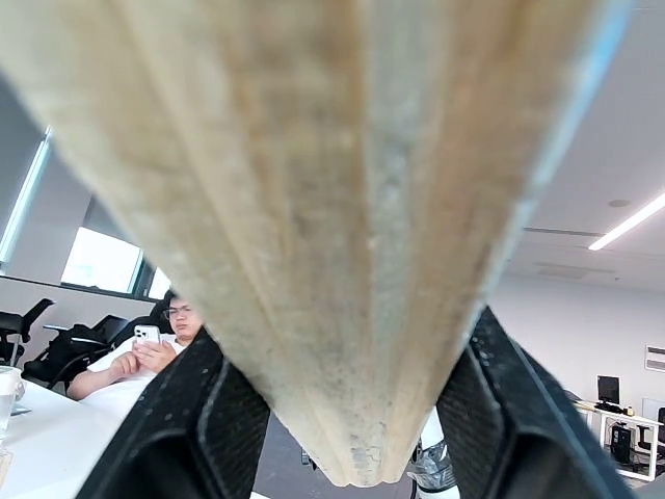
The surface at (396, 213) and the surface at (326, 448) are 83 mm apart.
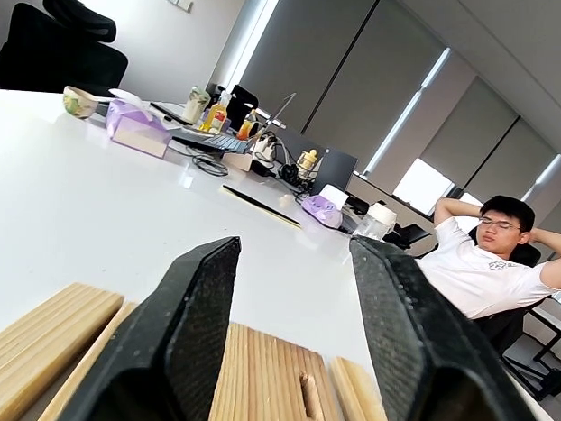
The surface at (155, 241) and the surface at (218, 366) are 268 mm apart.
